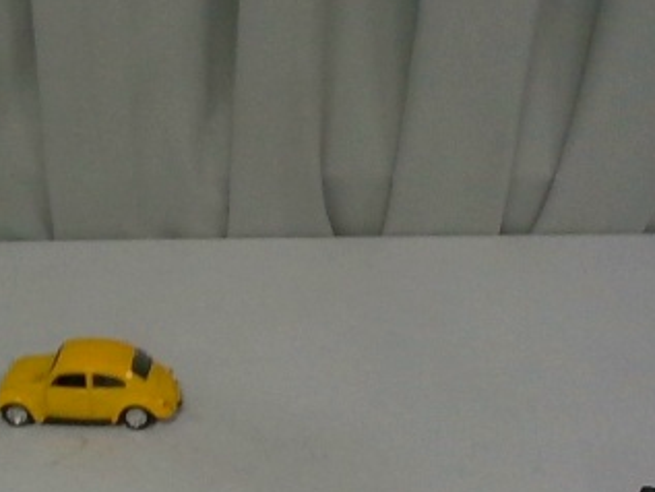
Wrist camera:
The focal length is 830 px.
Checking: how far is the toy located at (89, 387) from my camera right now, in cm? Digits only.
45.7
Checking: how far is the spot at (296, 428) from my camera right now, in cm? Digits only.
52.0
Checking: how far is the spot at (540, 127) from my camera right now, in cm? Digits only.
69.7
Checking: how far is the spot at (445, 346) from my camera right now, in cm? Digits only.
63.2
Checking: how far is the spot at (403, 164) from my camera right now, in cm? Digits only.
68.3
